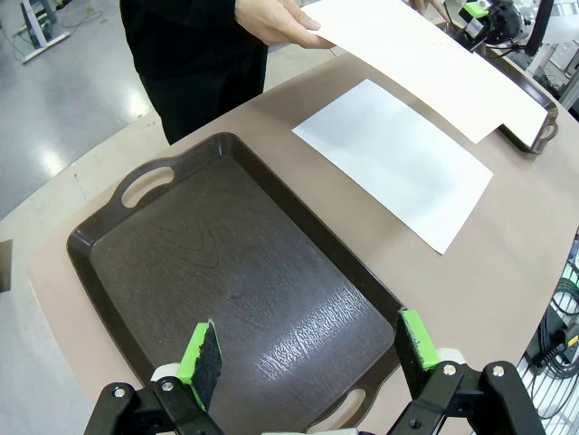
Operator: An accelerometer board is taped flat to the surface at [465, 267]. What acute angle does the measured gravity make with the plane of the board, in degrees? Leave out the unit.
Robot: 90
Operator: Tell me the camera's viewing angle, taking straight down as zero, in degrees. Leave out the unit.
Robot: 27
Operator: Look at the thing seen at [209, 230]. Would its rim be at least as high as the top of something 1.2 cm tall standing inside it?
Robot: yes
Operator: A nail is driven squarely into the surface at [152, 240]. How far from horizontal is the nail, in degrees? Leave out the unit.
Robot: 90
